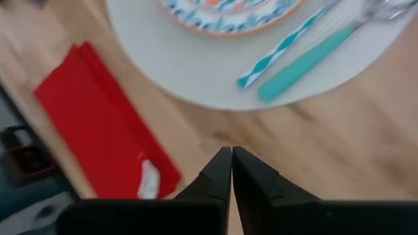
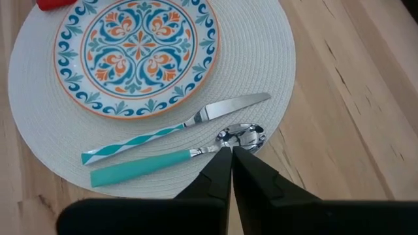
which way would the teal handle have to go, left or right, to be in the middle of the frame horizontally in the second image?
Right
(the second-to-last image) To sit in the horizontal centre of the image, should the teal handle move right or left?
Left
